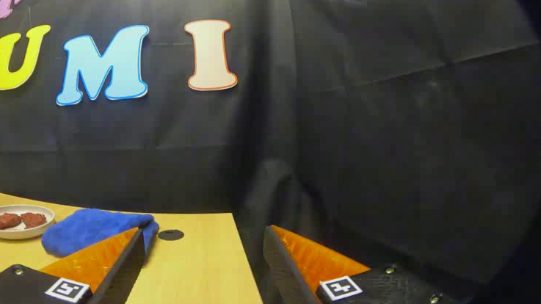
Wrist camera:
| direct distance the tabletop at 170,235–the crumpled blue cloth at 90,230 | 7.6 in. |
| depth reading for the crumpled blue cloth at 90,230 | 11.9 in. |
| depth to the surface at 112,161 | 24.9 in. |
| the tabletop at 170,235 distance from viewpoint | 18.5 in. |
| the surface at 33,4 depth estimate | 17.5 in. |
